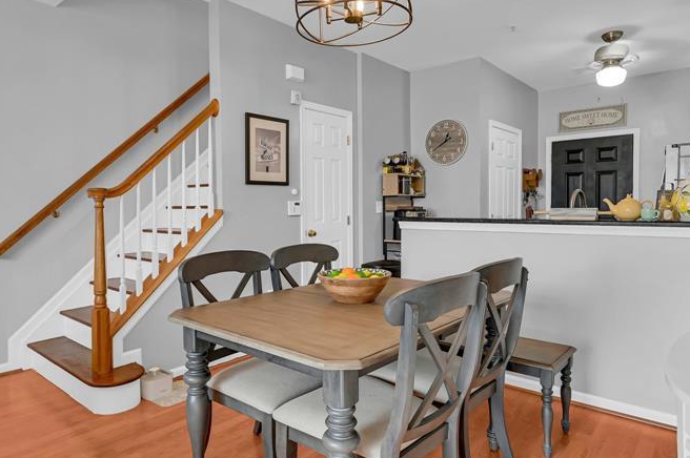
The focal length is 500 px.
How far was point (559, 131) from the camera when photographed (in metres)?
6.96

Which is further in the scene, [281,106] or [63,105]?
[281,106]

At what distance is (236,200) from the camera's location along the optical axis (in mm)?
3837

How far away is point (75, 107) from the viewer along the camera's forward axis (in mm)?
3633

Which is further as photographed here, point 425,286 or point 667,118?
point 667,118

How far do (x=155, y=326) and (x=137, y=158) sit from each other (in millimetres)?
1602

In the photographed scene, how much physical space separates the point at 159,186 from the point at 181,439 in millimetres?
2480

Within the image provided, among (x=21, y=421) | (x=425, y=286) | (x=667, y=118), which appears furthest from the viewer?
(x=667, y=118)

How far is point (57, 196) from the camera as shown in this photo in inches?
139

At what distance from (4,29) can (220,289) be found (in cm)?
238

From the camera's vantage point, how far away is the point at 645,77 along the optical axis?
6386mm

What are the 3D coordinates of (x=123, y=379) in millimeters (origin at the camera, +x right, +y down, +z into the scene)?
(-1277, 868, 2704)

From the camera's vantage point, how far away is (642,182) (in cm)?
644

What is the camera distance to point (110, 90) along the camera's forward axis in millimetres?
3855

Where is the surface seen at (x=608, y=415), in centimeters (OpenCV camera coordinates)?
(143, 103, 289)

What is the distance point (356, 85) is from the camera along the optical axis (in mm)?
5088

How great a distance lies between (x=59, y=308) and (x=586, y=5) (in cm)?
475

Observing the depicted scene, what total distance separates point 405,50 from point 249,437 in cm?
404

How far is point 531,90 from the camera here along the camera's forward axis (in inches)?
270

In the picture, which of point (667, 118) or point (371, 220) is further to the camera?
point (667, 118)

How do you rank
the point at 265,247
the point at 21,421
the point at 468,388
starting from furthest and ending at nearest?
the point at 265,247, the point at 21,421, the point at 468,388

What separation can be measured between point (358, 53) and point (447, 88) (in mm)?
1131

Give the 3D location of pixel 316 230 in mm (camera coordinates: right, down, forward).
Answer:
(-292, 20, 4627)
